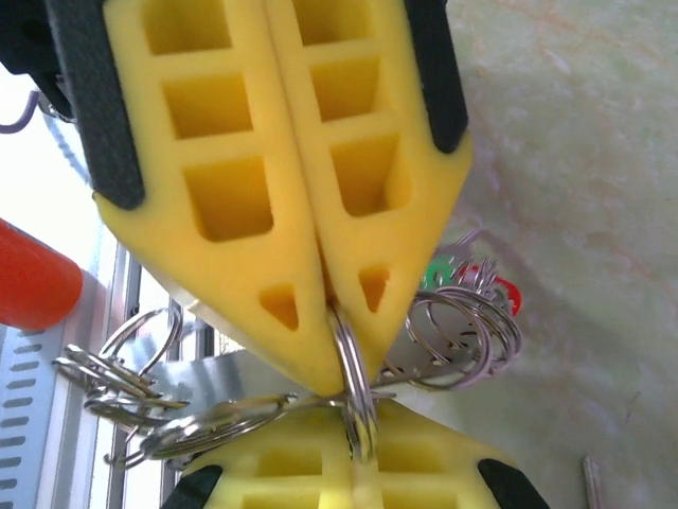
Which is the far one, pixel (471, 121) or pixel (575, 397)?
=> pixel (471, 121)
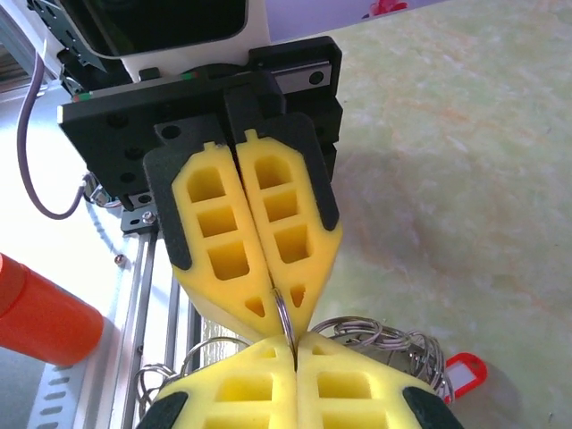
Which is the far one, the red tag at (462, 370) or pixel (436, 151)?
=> pixel (436, 151)
